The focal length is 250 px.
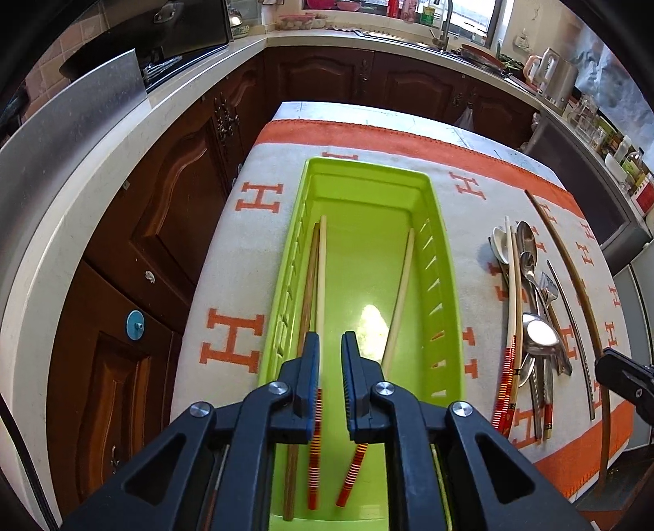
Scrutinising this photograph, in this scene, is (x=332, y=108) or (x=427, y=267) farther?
(x=332, y=108)

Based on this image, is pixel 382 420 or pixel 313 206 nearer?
pixel 382 420

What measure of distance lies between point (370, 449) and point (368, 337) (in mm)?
84

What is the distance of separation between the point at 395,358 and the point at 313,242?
11.8 centimetres

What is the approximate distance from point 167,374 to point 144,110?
0.363 m

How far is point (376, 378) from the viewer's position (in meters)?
0.085

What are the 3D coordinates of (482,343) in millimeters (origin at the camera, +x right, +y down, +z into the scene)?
(137, 58, 182)

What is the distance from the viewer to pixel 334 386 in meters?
0.162

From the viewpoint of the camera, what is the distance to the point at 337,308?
0.627ft

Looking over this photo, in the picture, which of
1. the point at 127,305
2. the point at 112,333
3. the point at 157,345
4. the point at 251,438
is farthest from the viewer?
the point at 157,345

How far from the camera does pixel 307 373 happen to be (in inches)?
3.47

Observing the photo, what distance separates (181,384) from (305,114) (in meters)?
0.417

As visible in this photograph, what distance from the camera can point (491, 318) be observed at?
194mm

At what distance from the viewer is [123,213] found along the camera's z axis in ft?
0.664

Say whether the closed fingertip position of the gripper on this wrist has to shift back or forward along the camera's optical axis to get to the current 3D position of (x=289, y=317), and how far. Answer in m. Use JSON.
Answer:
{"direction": "forward", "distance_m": 0.040}

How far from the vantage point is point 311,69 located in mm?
624

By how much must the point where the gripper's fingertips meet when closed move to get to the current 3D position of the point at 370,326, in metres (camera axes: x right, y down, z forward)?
(0.034, 0.003, 0.055)

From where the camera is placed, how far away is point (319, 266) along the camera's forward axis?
205mm

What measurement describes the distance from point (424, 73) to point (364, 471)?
3.306ft

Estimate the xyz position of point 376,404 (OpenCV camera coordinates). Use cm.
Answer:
(1.7, 4.2, 7.2)

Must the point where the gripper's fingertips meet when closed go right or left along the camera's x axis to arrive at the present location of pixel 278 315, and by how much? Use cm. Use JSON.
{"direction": "left", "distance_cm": 2.7}

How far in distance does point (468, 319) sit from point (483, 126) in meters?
0.988

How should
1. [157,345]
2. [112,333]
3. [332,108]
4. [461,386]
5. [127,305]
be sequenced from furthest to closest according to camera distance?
[332,108] → [157,345] → [127,305] → [112,333] → [461,386]

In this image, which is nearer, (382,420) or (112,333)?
(382,420)

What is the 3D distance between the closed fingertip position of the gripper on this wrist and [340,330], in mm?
53

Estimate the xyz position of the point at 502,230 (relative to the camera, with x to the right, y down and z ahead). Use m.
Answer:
(0.198, -0.052, 0.227)

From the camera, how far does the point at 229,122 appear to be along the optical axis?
45.4 centimetres
